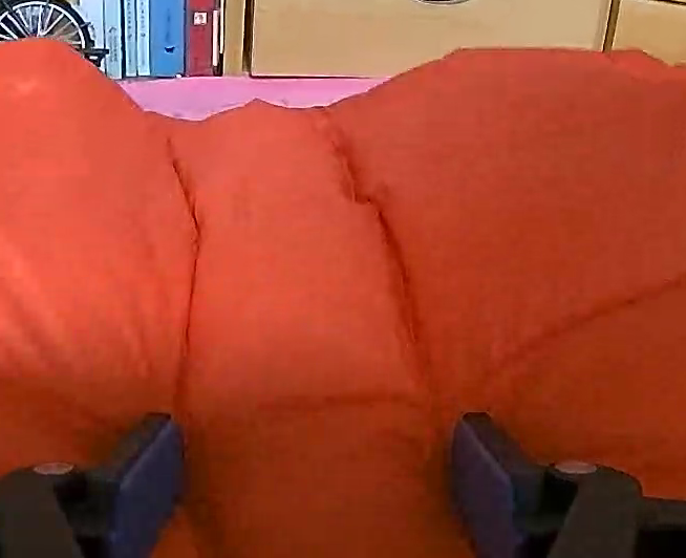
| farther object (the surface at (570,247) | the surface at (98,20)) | surface at (98,20) |
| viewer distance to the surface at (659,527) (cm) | 8.9 |
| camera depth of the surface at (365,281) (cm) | 16.3 |
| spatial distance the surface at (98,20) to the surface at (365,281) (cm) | 36.0 |
